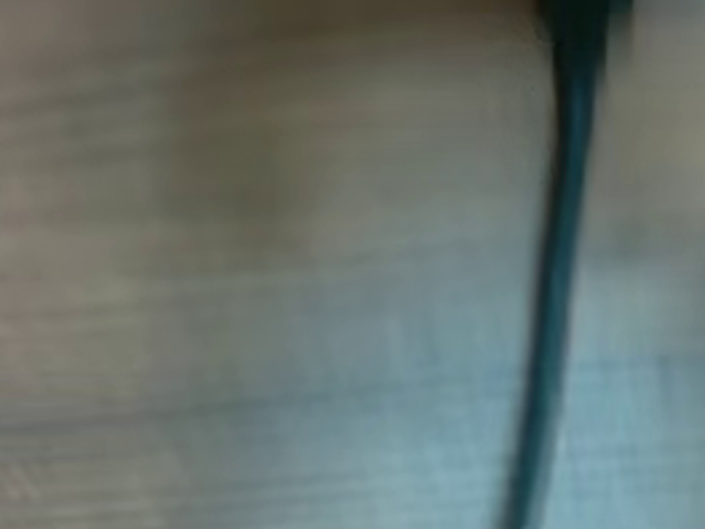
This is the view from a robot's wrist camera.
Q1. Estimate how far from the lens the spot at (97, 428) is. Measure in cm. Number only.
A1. 14.4

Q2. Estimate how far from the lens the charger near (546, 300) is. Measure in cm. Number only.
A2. 12.6

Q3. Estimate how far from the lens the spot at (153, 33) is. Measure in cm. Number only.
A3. 11.8

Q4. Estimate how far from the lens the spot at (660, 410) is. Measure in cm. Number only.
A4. 13.1

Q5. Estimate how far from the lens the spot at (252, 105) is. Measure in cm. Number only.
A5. 12.0

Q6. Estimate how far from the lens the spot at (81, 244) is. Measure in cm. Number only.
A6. 13.1

